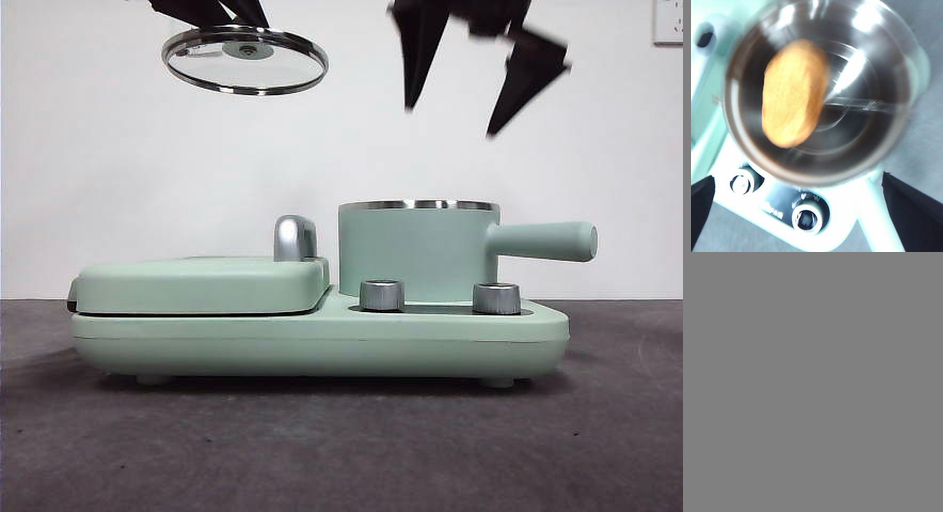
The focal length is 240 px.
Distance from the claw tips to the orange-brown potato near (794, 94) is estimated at 9.0 centimetres.
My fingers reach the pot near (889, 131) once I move 7.0 centimetres to the right, 0.0 centimetres up and 6.7 centimetres forward.
